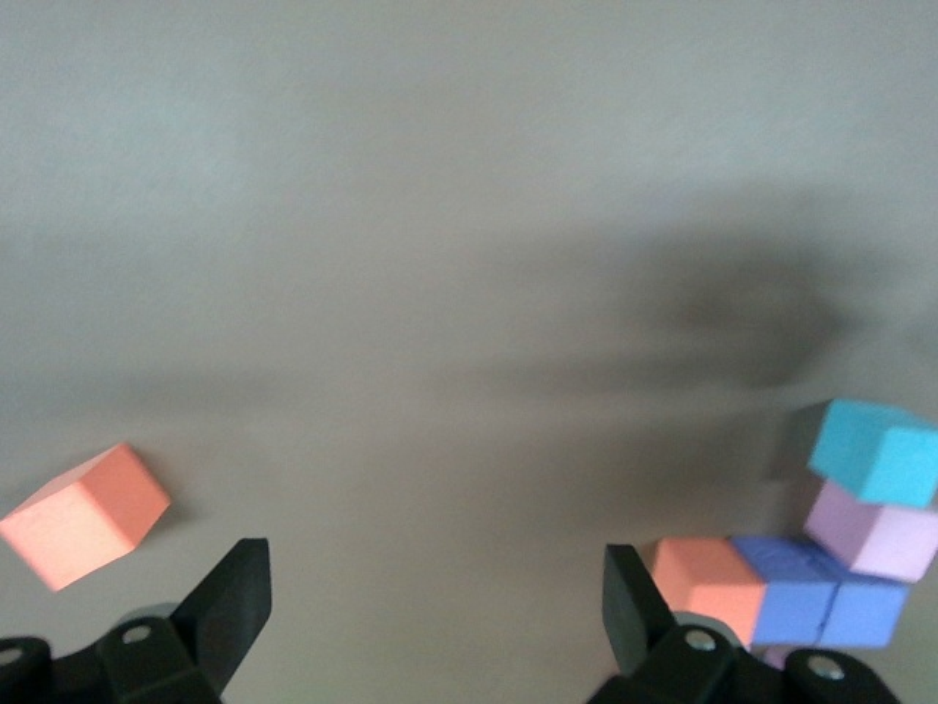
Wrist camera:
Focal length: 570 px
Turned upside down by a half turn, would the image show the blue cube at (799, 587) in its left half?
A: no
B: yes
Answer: B: yes
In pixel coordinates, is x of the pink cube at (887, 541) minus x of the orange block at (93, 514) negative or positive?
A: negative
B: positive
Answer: B: positive
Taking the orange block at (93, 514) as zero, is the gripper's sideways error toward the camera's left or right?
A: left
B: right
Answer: B: right
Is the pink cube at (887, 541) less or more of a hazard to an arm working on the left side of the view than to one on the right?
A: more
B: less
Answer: B: less
